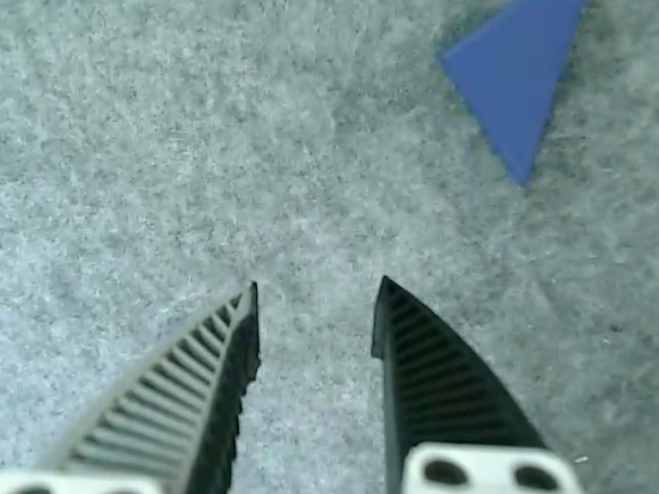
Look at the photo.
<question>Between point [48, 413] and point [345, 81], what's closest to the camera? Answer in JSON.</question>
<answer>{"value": "point [345, 81]"}</answer>
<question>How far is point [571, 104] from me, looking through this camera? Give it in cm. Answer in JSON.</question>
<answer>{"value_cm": 16.7}</answer>
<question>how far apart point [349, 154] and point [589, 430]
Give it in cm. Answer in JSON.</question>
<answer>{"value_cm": 13.3}</answer>
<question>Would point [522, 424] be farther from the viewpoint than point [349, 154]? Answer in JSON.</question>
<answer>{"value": false}</answer>
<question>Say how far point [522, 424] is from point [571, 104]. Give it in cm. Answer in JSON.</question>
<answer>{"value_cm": 11.5}</answer>
